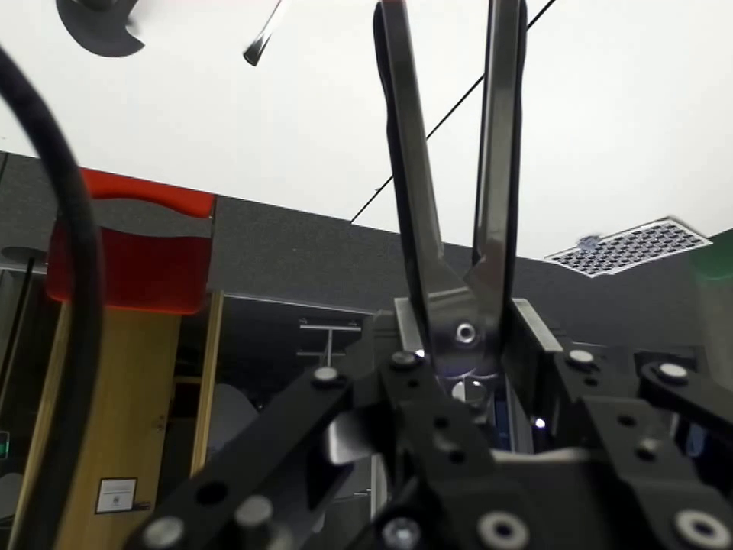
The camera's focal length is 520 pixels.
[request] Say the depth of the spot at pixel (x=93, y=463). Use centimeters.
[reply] 360.6 centimeters
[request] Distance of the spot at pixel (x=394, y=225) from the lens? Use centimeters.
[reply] 112.4 centimeters
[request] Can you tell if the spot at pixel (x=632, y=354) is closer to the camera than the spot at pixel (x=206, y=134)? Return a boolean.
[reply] False
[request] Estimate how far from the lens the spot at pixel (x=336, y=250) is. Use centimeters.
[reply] 319.0 centimeters
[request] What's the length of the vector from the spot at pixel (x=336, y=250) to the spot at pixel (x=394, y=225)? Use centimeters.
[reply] 208.1 centimeters
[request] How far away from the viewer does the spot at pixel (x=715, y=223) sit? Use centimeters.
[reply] 109.0 centimeters
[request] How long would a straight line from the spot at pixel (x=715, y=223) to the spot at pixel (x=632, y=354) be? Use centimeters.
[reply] 501.0 centimeters
